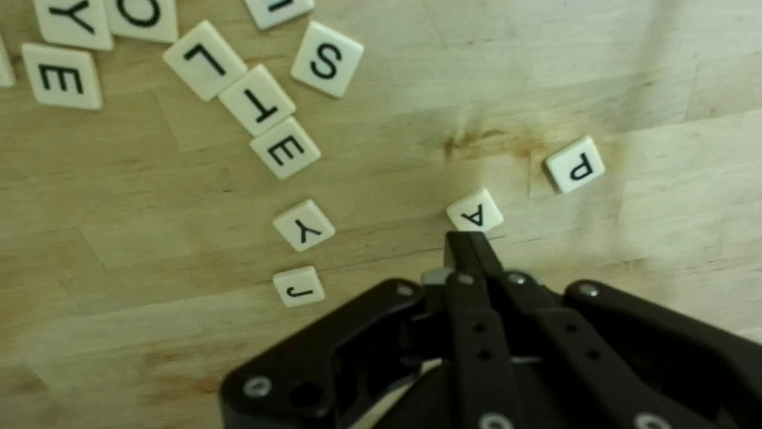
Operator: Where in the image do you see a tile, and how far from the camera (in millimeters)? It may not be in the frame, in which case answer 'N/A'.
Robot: (475,211), 185 mm
